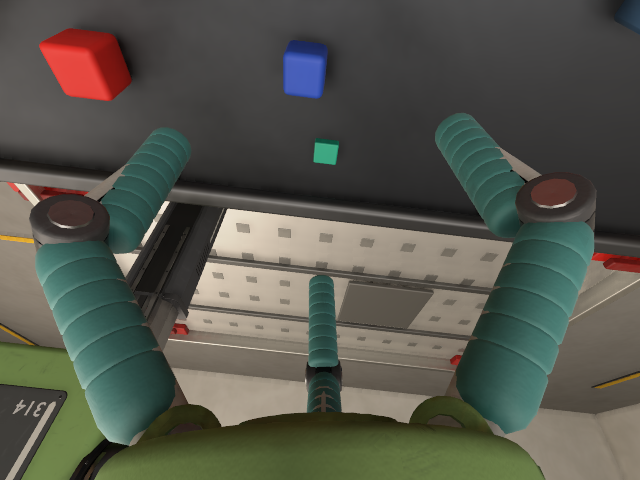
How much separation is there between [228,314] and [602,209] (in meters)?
2.449

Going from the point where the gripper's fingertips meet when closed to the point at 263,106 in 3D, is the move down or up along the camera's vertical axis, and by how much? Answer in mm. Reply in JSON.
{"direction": "up", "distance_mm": 139}

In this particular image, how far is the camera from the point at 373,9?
27.4cm

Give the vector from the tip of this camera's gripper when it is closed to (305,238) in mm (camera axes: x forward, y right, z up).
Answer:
(1527, -78, -9)

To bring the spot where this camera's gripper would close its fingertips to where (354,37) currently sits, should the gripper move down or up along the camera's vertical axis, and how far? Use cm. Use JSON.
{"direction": "up", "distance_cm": 17.9}

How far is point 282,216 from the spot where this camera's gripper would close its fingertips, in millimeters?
1424

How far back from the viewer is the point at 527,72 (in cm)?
30.3

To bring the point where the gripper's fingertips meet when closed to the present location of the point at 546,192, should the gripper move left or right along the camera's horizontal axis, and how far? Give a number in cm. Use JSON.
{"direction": "right", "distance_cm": 5.1}

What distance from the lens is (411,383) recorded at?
3.970 m

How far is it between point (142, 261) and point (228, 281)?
135.7 cm

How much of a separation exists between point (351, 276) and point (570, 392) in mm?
3859

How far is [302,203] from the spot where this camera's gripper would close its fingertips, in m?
0.304

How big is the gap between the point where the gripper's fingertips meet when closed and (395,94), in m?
0.261

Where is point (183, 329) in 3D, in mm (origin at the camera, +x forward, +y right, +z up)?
(2681, -1217, -798)

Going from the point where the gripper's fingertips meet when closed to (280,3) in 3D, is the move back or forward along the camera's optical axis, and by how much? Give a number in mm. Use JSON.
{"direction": "forward", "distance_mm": 147}

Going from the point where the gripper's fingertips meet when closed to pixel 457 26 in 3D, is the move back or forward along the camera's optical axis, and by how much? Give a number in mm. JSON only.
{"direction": "forward", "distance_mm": 150}

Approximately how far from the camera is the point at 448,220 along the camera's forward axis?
1.422ft

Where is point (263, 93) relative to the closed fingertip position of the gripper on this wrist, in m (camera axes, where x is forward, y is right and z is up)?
(0.212, -0.062, 0.149)

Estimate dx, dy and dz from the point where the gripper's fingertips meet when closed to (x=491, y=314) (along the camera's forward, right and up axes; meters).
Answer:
(-0.070, 0.035, -0.032)

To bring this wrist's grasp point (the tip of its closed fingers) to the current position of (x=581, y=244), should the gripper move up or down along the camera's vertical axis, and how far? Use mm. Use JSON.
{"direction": "down", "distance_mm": 18}
